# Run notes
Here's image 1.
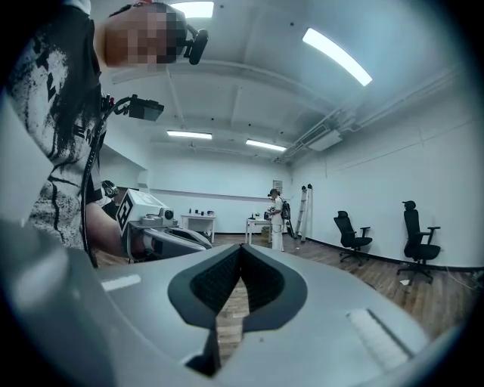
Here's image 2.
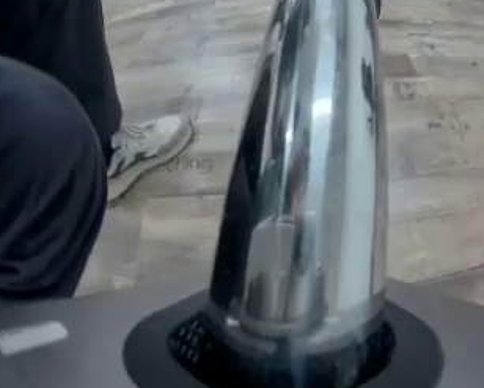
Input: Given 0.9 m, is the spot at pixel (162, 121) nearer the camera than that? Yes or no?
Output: yes
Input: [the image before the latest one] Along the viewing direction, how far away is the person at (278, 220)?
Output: around 2.48 m
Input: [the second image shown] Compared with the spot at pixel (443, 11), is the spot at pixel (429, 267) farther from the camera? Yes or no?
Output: no
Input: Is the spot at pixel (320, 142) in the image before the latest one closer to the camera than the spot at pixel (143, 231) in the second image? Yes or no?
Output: no
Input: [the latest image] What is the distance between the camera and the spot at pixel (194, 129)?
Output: around 0.60 m
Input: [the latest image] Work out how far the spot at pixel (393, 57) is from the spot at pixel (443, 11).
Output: around 0.45 m
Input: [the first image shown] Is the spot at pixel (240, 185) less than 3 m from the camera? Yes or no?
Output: no
